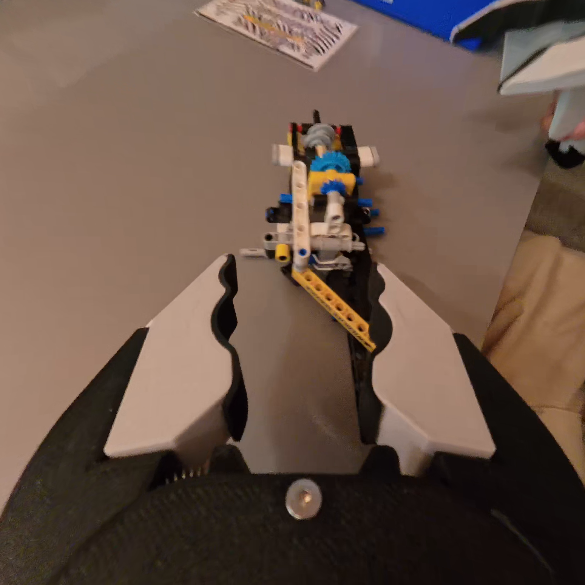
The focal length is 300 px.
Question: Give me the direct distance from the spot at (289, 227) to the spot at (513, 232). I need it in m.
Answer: 0.18 m.

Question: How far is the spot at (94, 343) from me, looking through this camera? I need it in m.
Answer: 0.17 m.

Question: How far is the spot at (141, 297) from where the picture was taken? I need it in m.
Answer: 0.19 m.

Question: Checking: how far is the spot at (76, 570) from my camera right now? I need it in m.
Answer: 0.04 m.

